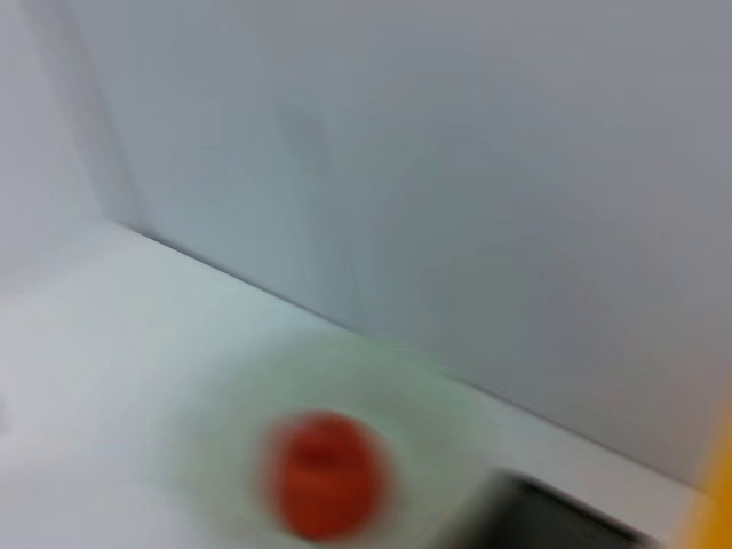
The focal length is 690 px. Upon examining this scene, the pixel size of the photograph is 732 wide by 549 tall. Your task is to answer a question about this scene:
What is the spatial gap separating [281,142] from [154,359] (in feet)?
0.849

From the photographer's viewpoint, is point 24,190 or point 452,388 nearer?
point 452,388

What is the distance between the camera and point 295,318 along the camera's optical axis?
738mm

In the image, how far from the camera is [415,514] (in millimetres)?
474

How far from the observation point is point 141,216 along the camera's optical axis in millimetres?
935

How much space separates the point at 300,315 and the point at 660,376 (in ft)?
1.301

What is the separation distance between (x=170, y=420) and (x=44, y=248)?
35.8 cm

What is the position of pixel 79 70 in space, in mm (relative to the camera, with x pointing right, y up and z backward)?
(-346, 242, -822)

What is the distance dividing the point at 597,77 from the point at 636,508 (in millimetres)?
283

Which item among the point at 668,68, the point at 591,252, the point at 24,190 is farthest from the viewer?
the point at 24,190

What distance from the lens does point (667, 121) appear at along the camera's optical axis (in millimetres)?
366

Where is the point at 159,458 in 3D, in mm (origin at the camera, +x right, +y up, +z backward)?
(-177, -150, -576)

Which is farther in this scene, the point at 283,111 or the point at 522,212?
the point at 283,111

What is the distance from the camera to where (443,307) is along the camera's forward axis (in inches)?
22.62

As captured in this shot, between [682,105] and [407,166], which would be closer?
[682,105]

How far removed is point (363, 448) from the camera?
477 millimetres

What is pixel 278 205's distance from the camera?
68.7 cm

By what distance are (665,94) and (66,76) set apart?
695 millimetres

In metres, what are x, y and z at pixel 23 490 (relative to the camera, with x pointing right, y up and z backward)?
(-0.282, -0.172, -0.563)

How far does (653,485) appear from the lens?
0.482 metres

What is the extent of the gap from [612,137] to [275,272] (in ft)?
1.456

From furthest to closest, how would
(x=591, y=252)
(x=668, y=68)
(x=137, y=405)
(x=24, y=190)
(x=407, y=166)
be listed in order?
(x=24, y=190), (x=137, y=405), (x=407, y=166), (x=591, y=252), (x=668, y=68)

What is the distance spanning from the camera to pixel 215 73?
65.1cm
